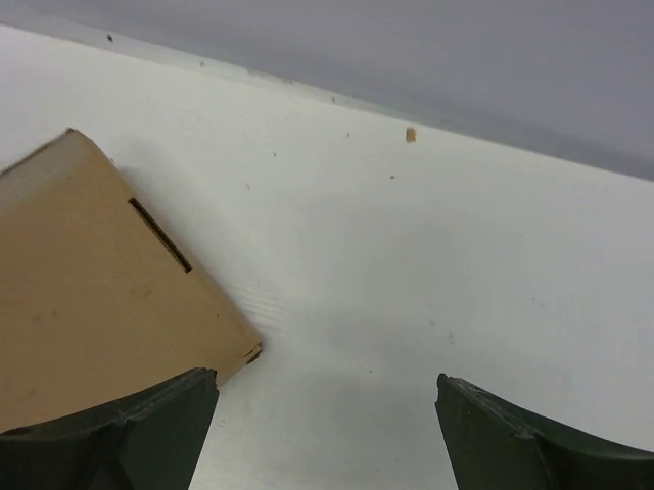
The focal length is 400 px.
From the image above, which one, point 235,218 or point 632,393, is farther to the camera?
point 632,393

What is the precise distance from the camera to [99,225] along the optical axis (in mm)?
278

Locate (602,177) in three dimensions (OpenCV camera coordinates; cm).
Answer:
(22.5, -5.4, 32.3)

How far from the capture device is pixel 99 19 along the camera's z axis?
0.265 m

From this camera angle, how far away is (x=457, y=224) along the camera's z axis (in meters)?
0.312

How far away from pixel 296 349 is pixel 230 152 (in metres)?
0.154

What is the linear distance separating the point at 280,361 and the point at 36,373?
17.0 centimetres

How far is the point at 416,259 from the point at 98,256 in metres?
0.231

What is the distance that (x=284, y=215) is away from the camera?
294 millimetres

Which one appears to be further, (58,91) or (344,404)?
(344,404)

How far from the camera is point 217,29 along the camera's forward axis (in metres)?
0.274

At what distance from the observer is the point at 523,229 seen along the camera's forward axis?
0.320m

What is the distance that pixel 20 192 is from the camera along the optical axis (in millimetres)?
270

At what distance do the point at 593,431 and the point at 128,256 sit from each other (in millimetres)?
412

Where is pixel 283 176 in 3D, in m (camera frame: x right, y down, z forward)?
(-0.030, -0.049, 0.291)

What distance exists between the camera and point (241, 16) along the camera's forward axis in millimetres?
275

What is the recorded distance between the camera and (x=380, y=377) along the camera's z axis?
31.9 centimetres

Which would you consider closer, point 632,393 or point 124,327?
point 124,327

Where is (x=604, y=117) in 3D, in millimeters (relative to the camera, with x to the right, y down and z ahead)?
(223, -100, 317)

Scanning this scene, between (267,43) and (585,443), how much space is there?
287 mm

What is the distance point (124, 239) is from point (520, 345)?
1.049 ft
